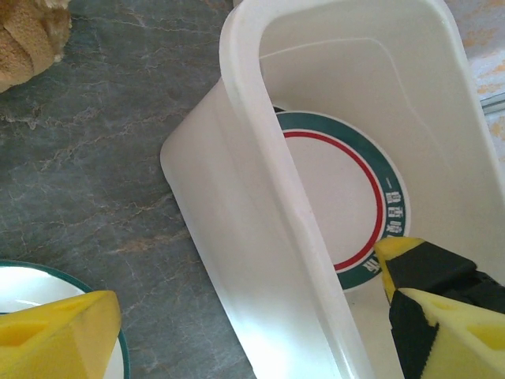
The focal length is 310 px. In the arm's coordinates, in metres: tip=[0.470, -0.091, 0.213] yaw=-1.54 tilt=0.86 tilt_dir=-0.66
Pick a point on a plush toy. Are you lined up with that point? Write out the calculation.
Plush toy: pixel (35, 27)
Spot straight below the gripper: (113, 267)
Error right in the picture ≈ -0.066 m
Error up in the picture ≈ 0.143 m
Picture right, in the arm's axes = (cos(yaw), sin(yaw)) = (cos(-1.54), sin(-1.54)) = (0.031, -1.000)
Picture up, in the arm's axes = (-sin(yaw), cos(yaw)) = (1.000, 0.031)
Move = error right · picture right + error up · picture up = -0.066 · (0.031, -1.000) + 0.143 · (1.000, 0.031) = (0.141, 0.070) m
Target = tip + move = (0.470, -0.091) + (0.141, 0.070) = (0.611, -0.021) m
Length of the move = √(0.141² + 0.070²) = 0.157 m
Lined up (within 0.02 m)? 0.157 ≥ 0.02, so no
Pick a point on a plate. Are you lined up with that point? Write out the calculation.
Plate: pixel (28, 284)
Spot straight below the gripper: (113, 267)
Error right in the picture ≈ -0.056 m
Error up in the picture ≈ -0.007 m
Picture right, in the arm's axes = (cos(yaw), sin(yaw)) = (cos(-1.54), sin(-1.54)) = (0.031, -1.000)
Picture up, in the arm's axes = (-sin(yaw), cos(yaw)) = (1.000, 0.031)
Move = error right · picture right + error up · picture up = -0.056 · (0.031, -1.000) + (-0.007) · (1.000, 0.031) = (-0.009, 0.056) m
Target = tip + move = (0.470, -0.091) + (-0.009, 0.056) = (0.461, -0.035) m
Length of the move = √((-0.009)² + 0.056²) = 0.057 m
Lined up (within 0.02 m)? 0.057 ≥ 0.02, so no
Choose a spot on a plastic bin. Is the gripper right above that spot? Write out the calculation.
Plastic bin: pixel (377, 65)
Spot straight below the gripper: (113, 267)
Error right in the picture ≈ 0.192 m
Error up in the picture ≈ 0.179 m
Picture right, in the arm's axes = (cos(yaw), sin(yaw)) = (cos(-1.54), sin(-1.54)) = (0.031, -1.000)
Picture up, in the arm's axes = (-sin(yaw), cos(yaw)) = (1.000, 0.031)
Move = error right · picture right + error up · picture up = 0.192 · (0.031, -1.000) + 0.179 · (1.000, 0.031) = (0.185, -0.186) m
Target = tip + move = (0.470, -0.091) + (0.185, -0.186) = (0.655, -0.277) m
Length of the move = √(0.185² + (-0.186)²) = 0.262 m
Lined up (within 0.02 m)? 0.262 ≥ 0.02, so no
